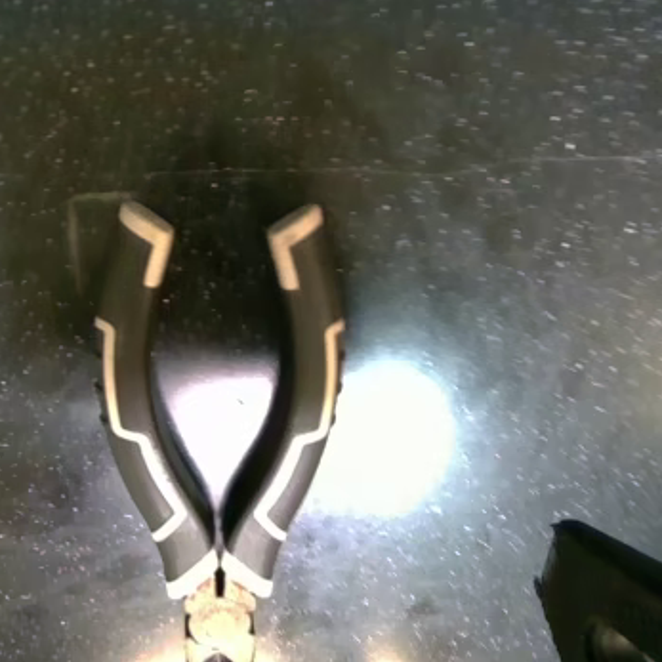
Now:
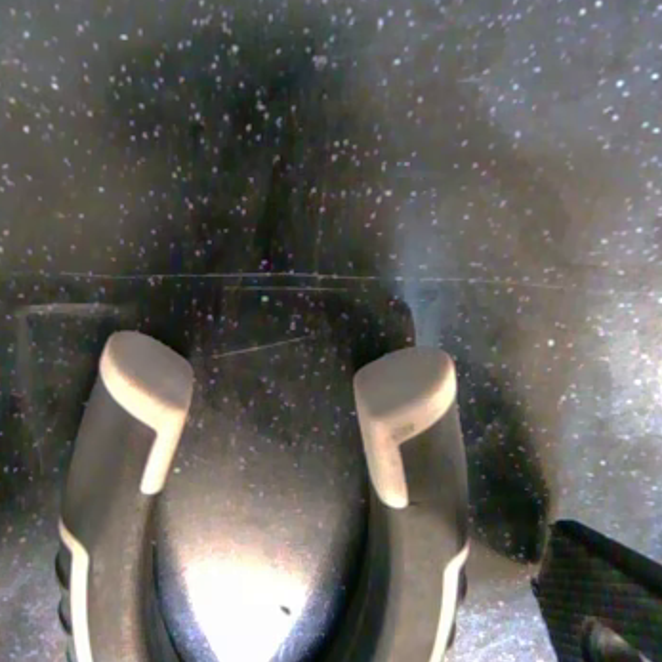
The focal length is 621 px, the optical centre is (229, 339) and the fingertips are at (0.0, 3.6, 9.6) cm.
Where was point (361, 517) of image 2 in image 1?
[280, 326]
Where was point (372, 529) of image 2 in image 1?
[285, 321]
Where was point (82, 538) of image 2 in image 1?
[111, 320]
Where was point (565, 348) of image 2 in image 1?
[396, 210]
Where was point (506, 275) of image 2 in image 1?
[353, 166]
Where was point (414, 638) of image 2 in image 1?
[313, 381]
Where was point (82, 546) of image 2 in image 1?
[111, 325]
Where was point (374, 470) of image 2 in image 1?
[278, 269]
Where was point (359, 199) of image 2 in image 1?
[264, 123]
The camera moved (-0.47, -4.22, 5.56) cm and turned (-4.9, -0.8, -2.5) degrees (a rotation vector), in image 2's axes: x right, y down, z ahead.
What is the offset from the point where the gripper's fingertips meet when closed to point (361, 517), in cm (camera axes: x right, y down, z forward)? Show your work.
In image 1: (280, 326)
Lens distortion: small
With the camera's turn undone = (280, 326) rotated by (4.9, 0.8, 2.5) degrees = (291, 275)
Disparity in y = 275 - 517 = -242 px
Pixels from centre = 275 - 339 = -64 px
Depth = (focal length * move down - pixels from centre * move ahead) / disparity = (621 * (-4.22) - (-64) * 5.56) / (-242) = (-2620.62 - (-355.84)) / (-242) = -2264.78 / (-242) = 9.4 cm
Right of the camera = (x - centre x) * depth / focal length = (361 - 229) * 9.4 / 621 = 2.0 cm
Down from the camera = (y - centre y) * depth / focal length = (517 - 339) * 9.4 / 621 = 2.7 cm
Offset = (right, down, depth) - fingertips = (2.0, 2.7, 9.4) - (0.0, 3.6, 9.6) = (2.0, -0.9, -0.2) cm
Would the fingertips close on that exact spot? yes
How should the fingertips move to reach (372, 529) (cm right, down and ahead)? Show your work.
In image 1: (285, 321)
Lens distortion: small
With the camera's turn undone = (285, 321) rotated by (4.9, 0.8, 2.5) degrees = (296, 270)
Disparity in y = 270 - 529 = -259 px
Pixels from centre = 270 - 339 = -69 px
Depth = (focal length * move down - pixels from centre * move ahead) / disparity = (621 * (-4.22) - (-69) * 5.56) / (-259) = (-2620.62 - (-383.64)) / (-259) = -2236.98 / (-259) = 8.6 cm
Right of the camera = (x - centre x) * depth / focal length = (372 - 229) * 8.6 / 621 = 2.0 cm
Down from the camera = (y - centre y) * depth / focal length = (529 - 339) * 8.6 / 621 = 2.6 cm
Offset = (right, down, depth) - fingertips = (2.0, 2.6, 8.6) - (0.0, 3.6, 9.6) = (2.0, -1.0, -1.0) cm
Would the fingertips close on that exact spot? maybe
